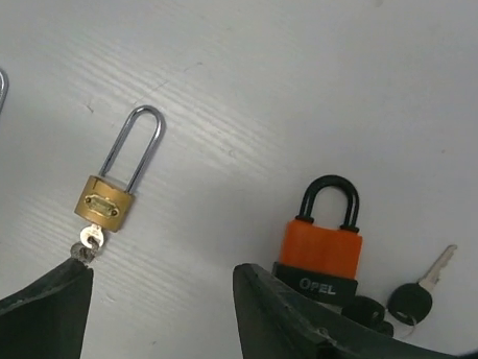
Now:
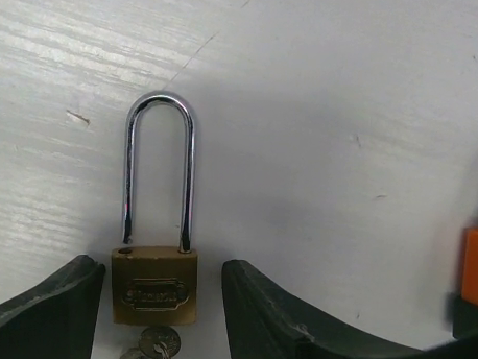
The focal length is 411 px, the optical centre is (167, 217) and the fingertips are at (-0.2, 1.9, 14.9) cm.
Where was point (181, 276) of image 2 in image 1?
[119, 203]
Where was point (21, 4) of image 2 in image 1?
[74, 45]
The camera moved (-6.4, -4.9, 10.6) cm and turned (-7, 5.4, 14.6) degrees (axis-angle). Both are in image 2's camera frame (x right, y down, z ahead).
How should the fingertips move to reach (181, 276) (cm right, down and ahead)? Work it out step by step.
In image 1: (119, 203)
Lens distortion: small
Corrected for the turn = (119, 203) rotated by (7, -5.4, -14.6) degrees = (70, 170)
Disparity in x = 70 − 181 = -111 px
Pixels from centre = 70 − 167 = -97 px
Depth = (focal length × move right − pixels from centre × move ahead) ÷ disparity = (411 × (-6.4) − (-97) × 10.6) ÷ (-111) = (-2630.4 − (-1028.2)) ÷ (-111) = -1602.2 ÷ (-111) = 14.4 cm
Right of the camera = (x − centre x) × depth ÷ focal length = (181 − 167) × 14.4 ÷ 411 = 0.5 cm
Down from the camera = (y − centre y) × depth ÷ focal length = (276 − 217) × 14.4 ÷ 411 = 2.1 cm
From the fingertips = (right, down, depth) − fingertips = (0.5, 2.1, 14.4) − (-0.2, 1.9, 14.9) = (0.7, 0.2, -0.5) cm
Would the fingertips close on that exact spot? yes
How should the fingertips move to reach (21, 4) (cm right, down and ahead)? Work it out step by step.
In image 1: (74, 45)
Lens distortion: small
Corrected for the turn = (74, 45) rotated by (7, -5.4, -14.6) degrees = (-26, 14)
Disparity in x = -26 − 21 = -47 px
Pixels from centre = -26 − 167 = -193 px
Depth = (focal length × move right − pixels from centre × move ahead) ÷ disparity = (411 × (-6.4) − (-193) × 10.6) ÷ (-47) = (-2630.4 − (-2045.8)) ÷ (-47) = -584.6 ÷ (-47) = 12.4 cm
Right of the camera = (x − centre x) × depth ÷ focal length = (21 − 167) × 12.4 ÷ 411 = -4.4 cm
Down from the camera = (y − centre y) × depth ÷ focal length = (4 − 217) × 12.4 ÷ 411 = -6.4 cm
From the fingertips = (right, down, depth) − fingertips = (-4.4, -6.4, 12.4) − (-0.2, 1.9, 14.9) = (-4.2, -8.3, -2.5) cm
Would the fingertips close on that exact spot? no
